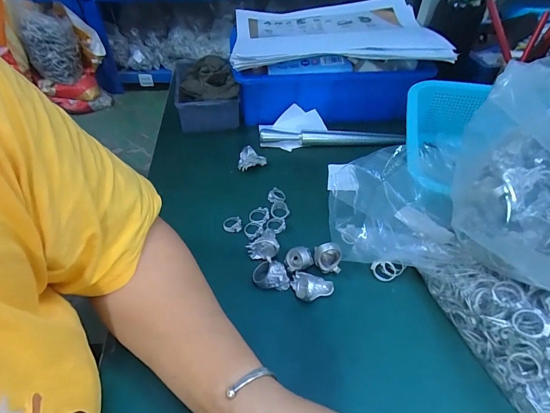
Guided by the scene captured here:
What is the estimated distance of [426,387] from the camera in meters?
0.295

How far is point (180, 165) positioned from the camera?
0.501 metres

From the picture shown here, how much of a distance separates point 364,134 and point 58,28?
239.2 cm

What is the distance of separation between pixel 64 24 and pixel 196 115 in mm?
2413

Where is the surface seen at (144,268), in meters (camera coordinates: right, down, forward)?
(-0.104, 0.049, 0.265)

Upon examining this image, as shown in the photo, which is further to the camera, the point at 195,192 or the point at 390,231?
the point at 195,192

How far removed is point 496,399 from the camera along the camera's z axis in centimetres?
28.8

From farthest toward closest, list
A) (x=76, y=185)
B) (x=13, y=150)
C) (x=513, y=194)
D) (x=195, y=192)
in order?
(x=195, y=192), (x=513, y=194), (x=76, y=185), (x=13, y=150)

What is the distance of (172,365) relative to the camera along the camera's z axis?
0.241 meters

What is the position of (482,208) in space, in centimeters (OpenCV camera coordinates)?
(17.1, 0.1, 29.4)

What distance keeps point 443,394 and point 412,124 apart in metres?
0.278

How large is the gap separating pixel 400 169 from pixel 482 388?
20.5cm

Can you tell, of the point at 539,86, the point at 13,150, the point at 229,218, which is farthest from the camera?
the point at 229,218

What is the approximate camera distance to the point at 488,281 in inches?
11.55

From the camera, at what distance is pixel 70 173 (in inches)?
7.47

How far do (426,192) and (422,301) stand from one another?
0.107 m

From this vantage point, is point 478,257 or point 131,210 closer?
point 131,210

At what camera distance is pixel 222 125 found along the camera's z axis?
0.518 meters

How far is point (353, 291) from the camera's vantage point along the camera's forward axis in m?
0.346

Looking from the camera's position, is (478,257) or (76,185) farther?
(478,257)

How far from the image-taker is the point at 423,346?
31.9 centimetres

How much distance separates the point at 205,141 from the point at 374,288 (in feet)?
1.084

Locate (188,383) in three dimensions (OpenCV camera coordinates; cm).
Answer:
(-6.0, 12.1, 23.1)
